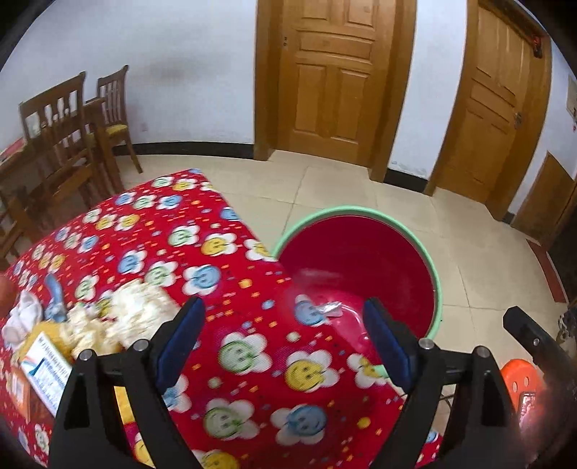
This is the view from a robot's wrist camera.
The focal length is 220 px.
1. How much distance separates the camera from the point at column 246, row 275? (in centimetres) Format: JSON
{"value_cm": 21.0}
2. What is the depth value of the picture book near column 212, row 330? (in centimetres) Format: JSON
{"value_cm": null}
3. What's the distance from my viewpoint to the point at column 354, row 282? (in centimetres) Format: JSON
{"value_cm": 43.5}
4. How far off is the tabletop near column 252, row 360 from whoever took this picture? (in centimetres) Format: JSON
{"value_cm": 15.3}
